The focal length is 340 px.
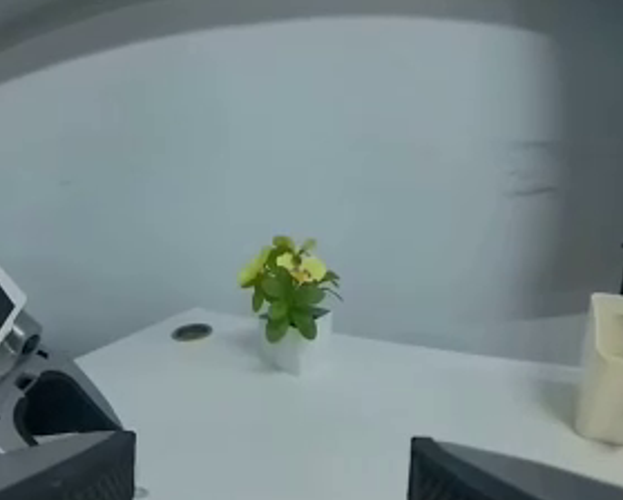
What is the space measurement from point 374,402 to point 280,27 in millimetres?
691

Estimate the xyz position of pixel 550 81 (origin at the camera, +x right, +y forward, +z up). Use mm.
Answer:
(551, 663, 390)

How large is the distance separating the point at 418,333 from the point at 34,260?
0.966m

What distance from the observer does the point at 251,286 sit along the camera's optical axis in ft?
1.225

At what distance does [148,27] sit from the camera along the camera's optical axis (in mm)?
604

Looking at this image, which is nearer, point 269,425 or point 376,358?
point 269,425

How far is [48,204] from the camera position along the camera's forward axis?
0.663m

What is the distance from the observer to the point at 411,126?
676mm

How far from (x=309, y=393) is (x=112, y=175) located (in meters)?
0.628

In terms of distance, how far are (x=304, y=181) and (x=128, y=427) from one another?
1.782ft

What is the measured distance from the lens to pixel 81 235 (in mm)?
682

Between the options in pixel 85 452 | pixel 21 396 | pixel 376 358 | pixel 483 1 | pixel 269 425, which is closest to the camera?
pixel 85 452

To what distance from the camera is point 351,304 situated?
74.3 centimetres

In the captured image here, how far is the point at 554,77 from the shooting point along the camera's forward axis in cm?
66.2

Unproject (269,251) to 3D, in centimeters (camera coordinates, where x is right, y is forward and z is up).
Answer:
(-4.8, 38.3, -0.1)

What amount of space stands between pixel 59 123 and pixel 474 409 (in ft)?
3.031

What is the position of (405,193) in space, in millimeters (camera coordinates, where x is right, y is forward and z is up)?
(197, 701, 120)

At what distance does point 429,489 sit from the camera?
0.230ft

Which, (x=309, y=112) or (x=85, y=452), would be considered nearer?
(x=85, y=452)

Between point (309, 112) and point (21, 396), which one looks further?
point (309, 112)

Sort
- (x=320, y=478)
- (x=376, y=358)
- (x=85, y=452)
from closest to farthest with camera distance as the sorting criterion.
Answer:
(x=85, y=452) < (x=320, y=478) < (x=376, y=358)

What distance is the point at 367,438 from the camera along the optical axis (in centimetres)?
27.2

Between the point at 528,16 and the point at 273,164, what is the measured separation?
2.228 feet
